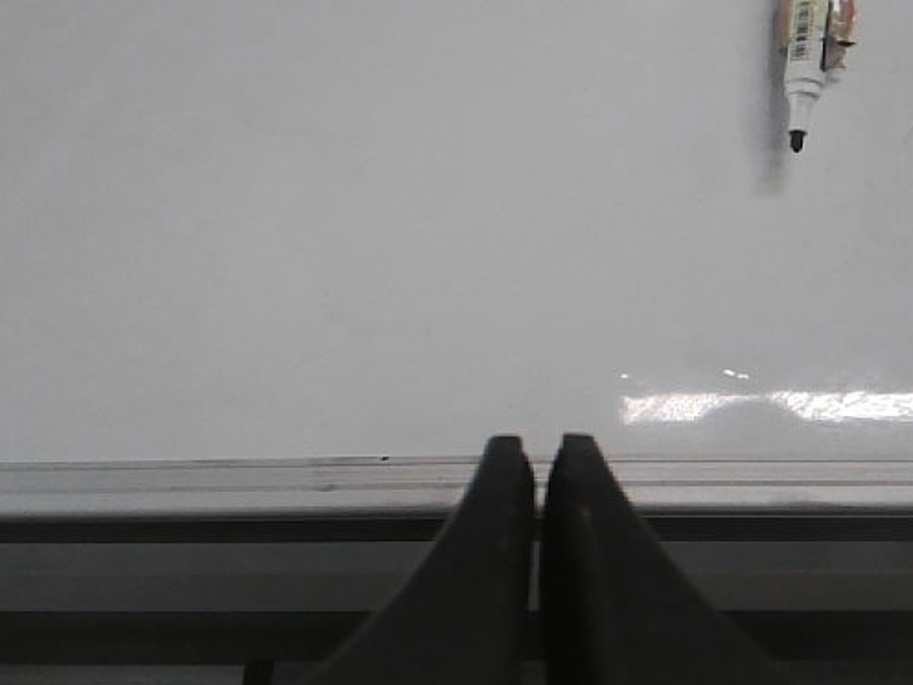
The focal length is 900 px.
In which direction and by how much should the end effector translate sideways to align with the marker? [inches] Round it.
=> 4 to the right
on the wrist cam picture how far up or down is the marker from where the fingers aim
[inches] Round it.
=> 1 up
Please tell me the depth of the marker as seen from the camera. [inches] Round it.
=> 13
